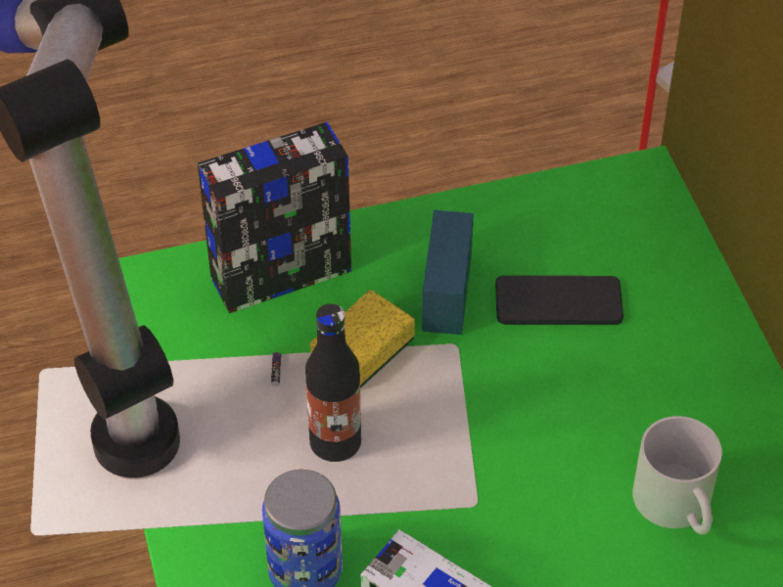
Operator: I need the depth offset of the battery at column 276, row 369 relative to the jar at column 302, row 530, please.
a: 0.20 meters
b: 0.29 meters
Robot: b
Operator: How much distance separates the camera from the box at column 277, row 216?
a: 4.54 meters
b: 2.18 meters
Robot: b
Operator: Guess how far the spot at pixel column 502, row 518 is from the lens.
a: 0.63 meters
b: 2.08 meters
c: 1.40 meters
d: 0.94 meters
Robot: b
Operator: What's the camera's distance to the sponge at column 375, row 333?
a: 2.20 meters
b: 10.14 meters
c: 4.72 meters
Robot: a
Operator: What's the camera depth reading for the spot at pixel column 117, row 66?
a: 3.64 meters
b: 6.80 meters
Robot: a
